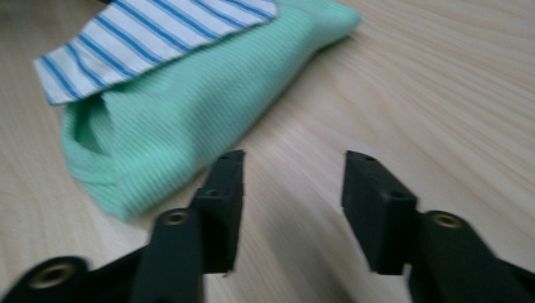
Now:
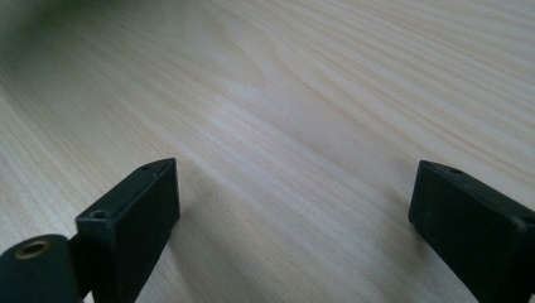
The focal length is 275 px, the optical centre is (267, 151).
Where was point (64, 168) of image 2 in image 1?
hidden
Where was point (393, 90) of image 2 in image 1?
[514, 164]
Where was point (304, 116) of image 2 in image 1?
[417, 181]
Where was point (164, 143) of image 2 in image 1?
[285, 190]
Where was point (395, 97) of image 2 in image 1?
[517, 173]
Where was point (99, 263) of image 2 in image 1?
on the gripper
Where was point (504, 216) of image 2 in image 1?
on the gripper
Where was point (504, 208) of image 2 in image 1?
on the gripper
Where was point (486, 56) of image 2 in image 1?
out of view
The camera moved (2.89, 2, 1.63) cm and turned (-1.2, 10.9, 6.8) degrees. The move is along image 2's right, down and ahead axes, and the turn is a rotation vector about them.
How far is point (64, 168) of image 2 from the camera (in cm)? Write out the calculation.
Match in image 1: hidden, so can't triangulate
Estimated depth ≈ 11.0 cm
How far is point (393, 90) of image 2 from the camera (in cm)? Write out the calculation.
Match in image 1: (514, 164)
Lens distortion: small
Corrected for the turn = (514, 164) rotated by (1.2, -10.9, -6.8) degrees = (432, 134)
Shift in y = 134 - 90 = 44 px
Pixels from centre = 134 - 151 = -17 px
Depth = (focal length * move down - pixels from centre * move ahead) / shift = (275 * 2 - (-17) * 1.63) / 44 = (550 - (-27.71)) / 44 = 577.71 / 44 = 13.1 cm
